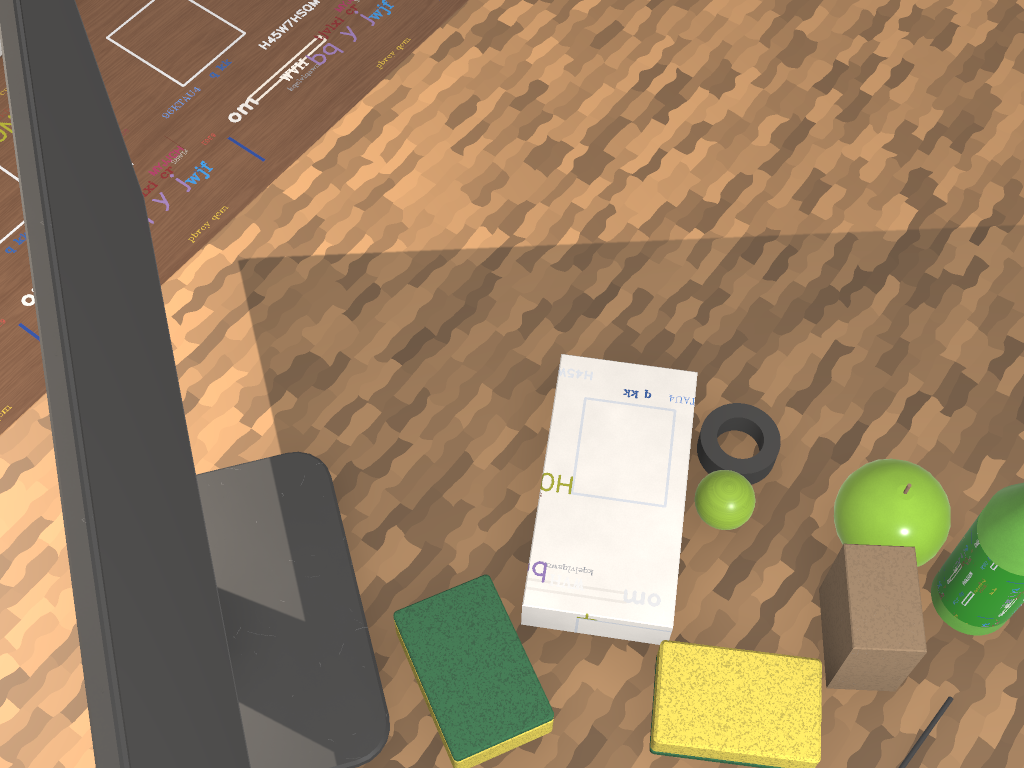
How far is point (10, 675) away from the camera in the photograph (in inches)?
34.15

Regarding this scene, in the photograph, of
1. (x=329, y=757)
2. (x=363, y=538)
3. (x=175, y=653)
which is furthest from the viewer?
(x=363, y=538)

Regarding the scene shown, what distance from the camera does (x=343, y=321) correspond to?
3.294 ft

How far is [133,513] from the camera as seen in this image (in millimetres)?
539

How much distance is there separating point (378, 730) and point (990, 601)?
382 millimetres

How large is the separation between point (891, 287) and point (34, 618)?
645 mm

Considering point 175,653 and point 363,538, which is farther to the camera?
point 363,538

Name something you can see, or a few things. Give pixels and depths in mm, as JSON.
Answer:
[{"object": "sponge", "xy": [473, 672], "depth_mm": 839}, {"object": "box", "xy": [871, 617], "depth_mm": 815}]

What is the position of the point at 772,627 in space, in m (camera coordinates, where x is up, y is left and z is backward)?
(-0.157, -0.168, -0.890)

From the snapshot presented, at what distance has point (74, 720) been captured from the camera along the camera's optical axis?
2.800 feet

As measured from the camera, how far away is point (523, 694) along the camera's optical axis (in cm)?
83.3

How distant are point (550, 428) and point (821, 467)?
0.19m

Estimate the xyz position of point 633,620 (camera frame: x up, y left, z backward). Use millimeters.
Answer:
(-147, -75, -855)

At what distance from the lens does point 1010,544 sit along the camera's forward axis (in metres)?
0.79

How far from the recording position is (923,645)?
31.75 inches

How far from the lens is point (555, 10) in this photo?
3.819 ft

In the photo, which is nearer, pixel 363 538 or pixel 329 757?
pixel 329 757

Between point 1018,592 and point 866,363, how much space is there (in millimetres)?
223
